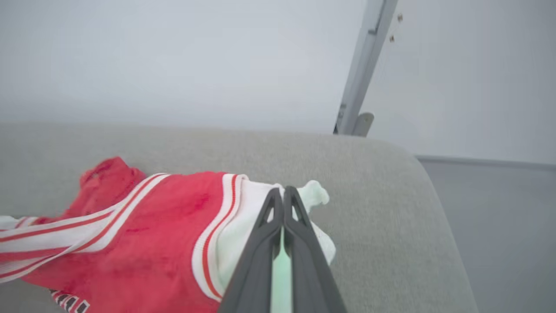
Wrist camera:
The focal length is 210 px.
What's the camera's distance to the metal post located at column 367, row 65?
44.7 centimeters, roughly.
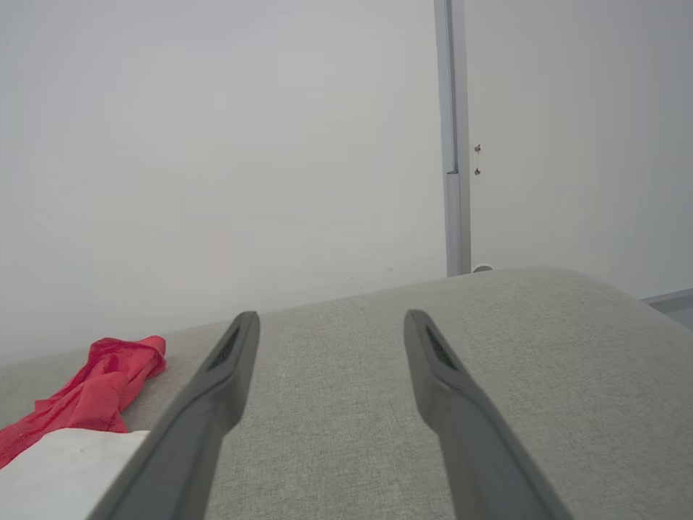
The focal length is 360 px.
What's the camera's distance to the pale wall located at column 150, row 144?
48.9 centimeters, roughly.
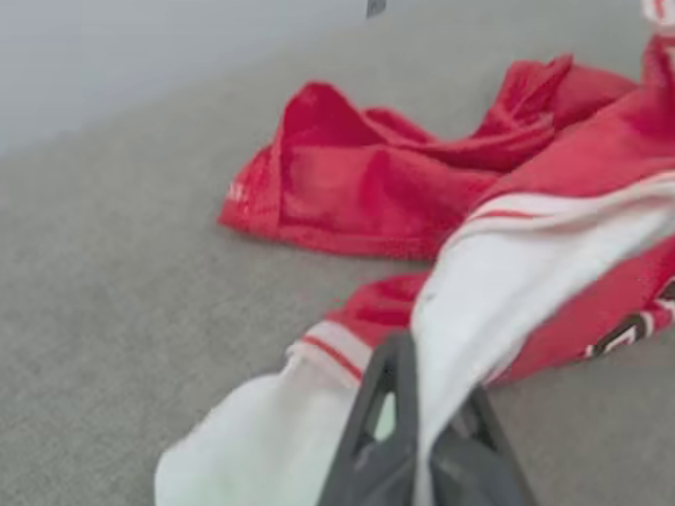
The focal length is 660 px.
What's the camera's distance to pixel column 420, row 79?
37.5 centimeters, roughly.
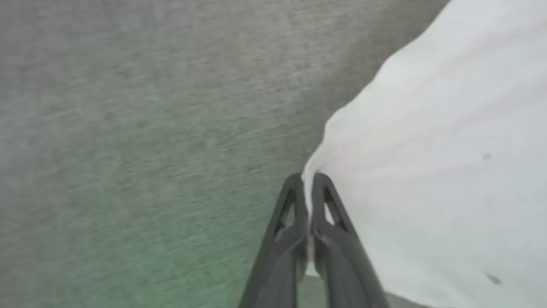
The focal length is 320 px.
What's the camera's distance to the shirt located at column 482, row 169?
10.9 centimeters, roughly.
